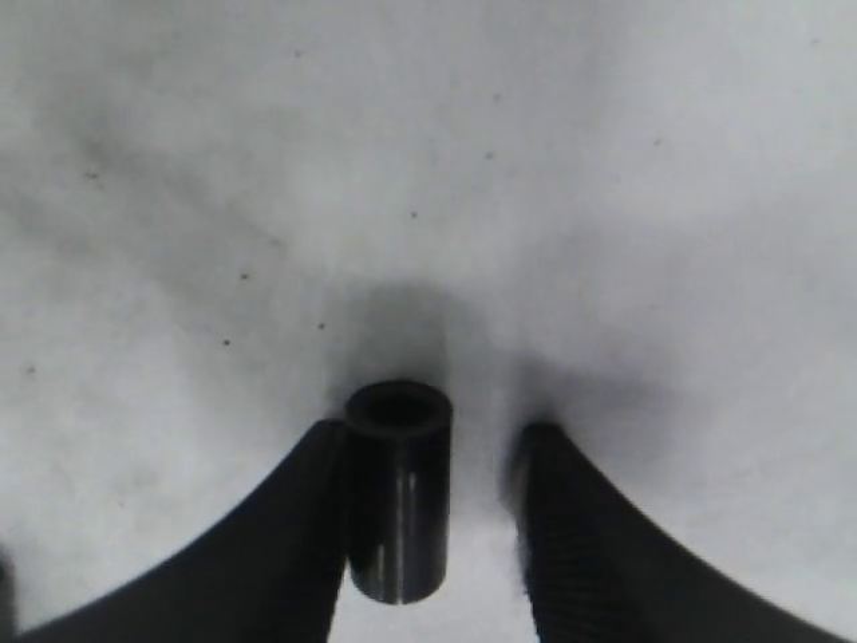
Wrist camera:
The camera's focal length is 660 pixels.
Determine the length of the sleeve located at <398, 509>.
=> ~33mm
Jaw opening for the sleeve located at <398, 509>?
=> ~15mm
What's the depth to the sleeve located at <398, 509>?
=> ~95mm
From this vantage point, how far off is the bench located at <604, 201>?
=> ~92mm
